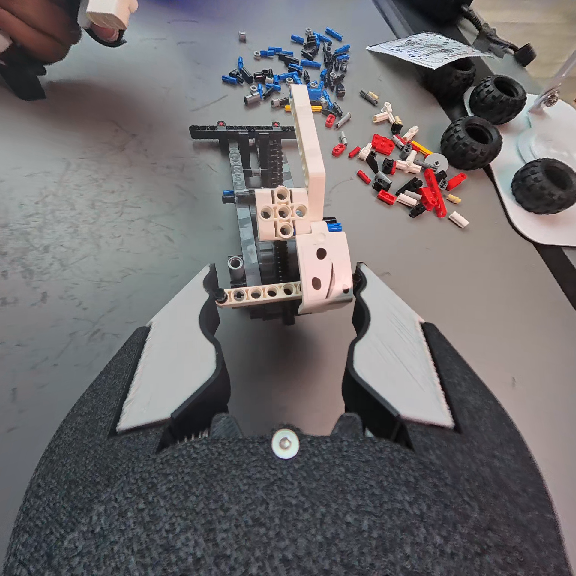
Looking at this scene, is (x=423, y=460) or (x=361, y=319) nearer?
(x=423, y=460)

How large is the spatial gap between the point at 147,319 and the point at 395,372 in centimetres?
15.6

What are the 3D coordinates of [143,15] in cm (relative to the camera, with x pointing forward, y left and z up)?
(27.2, 16.3, 30.7)

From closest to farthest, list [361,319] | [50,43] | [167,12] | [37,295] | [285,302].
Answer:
[361,319], [285,302], [37,295], [50,43], [167,12]

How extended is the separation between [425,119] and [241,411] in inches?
13.80

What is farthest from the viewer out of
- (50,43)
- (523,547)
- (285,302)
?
(50,43)

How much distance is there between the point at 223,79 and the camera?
24.9cm

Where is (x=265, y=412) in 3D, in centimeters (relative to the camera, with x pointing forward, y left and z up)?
(15.4, 1.5, -7.9)

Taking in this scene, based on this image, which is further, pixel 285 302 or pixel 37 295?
pixel 37 295

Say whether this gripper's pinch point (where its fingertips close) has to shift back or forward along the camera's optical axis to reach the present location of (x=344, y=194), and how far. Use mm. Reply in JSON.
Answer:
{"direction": "forward", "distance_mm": 70}

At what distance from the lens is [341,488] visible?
0.149ft

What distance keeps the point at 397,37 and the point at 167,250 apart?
41.8 centimetres

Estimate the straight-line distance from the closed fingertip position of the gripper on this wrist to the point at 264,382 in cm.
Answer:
7.8

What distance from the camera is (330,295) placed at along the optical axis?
0.110 metres

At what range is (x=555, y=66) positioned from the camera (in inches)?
69.98

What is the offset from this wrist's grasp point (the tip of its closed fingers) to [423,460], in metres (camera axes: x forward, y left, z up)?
(-0.104, -0.028, -0.050)

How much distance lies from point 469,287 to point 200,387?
22.8 centimetres

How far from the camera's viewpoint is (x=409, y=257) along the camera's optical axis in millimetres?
208

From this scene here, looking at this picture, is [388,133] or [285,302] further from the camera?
[388,133]

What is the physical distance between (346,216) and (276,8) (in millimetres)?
321

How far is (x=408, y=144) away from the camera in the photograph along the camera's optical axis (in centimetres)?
24.5

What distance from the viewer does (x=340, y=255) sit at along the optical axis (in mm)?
111

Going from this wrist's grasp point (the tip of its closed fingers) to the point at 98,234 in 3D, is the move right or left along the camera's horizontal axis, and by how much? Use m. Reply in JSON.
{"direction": "left", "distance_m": 0.140}

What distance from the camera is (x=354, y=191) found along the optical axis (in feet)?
0.740

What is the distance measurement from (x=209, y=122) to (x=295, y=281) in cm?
20.6

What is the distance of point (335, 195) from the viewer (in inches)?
8.69

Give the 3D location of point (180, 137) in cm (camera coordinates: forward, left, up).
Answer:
(22.0, 9.8, 13.7)
